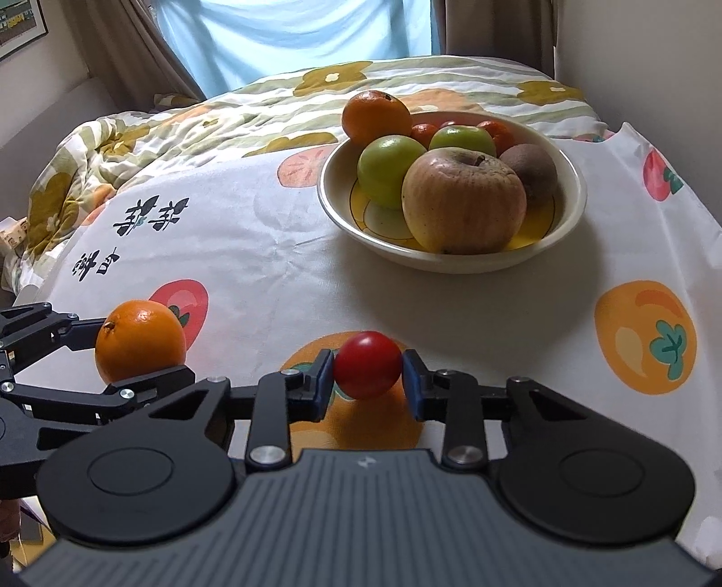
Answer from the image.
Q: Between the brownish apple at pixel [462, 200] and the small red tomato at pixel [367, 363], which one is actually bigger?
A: The brownish apple.
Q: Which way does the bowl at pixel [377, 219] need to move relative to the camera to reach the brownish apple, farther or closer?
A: Closer.
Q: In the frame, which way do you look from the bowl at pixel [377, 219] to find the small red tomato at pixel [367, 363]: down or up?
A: Down.
